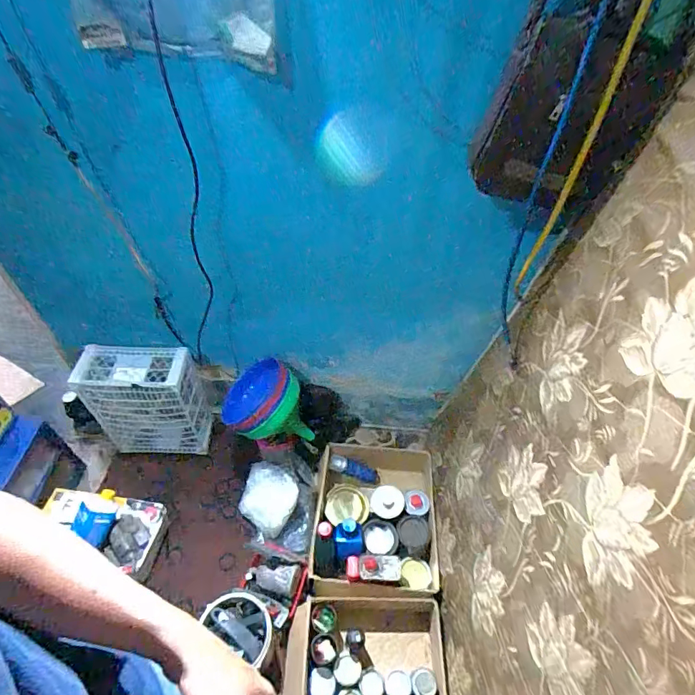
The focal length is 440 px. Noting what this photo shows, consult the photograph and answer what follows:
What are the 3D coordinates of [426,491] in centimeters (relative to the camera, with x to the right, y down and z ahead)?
(24.8, 45.0, 137.6)

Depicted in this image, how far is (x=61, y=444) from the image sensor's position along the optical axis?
4.596 ft

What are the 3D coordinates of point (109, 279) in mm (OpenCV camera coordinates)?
(-632, -180, 1162)

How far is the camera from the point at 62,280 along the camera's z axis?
3.895 ft

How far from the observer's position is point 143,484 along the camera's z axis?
1.460 meters

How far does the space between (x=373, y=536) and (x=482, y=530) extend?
383 mm

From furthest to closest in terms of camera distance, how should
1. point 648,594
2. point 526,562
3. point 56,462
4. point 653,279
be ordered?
point 56,462 > point 526,562 > point 653,279 > point 648,594

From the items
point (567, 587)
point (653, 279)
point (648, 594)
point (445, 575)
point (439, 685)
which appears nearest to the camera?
point (648, 594)

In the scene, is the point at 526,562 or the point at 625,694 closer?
the point at 625,694

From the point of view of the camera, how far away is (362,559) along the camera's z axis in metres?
1.178

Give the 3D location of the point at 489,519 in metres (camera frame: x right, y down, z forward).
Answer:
(0.326, 0.395, 1.013)

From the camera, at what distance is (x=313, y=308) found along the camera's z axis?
3.987 feet

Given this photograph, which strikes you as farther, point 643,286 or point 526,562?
point 526,562

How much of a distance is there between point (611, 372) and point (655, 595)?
1.001 feet

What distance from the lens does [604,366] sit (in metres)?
0.704

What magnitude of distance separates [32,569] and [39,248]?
3.402 feet

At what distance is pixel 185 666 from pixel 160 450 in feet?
4.060

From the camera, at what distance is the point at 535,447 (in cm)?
87.9

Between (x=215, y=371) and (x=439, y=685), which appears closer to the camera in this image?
(x=439, y=685)

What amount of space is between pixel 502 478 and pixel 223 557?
0.850m

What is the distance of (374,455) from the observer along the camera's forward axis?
144.5 cm

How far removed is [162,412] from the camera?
1.339m

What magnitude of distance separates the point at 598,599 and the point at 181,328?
1152 mm
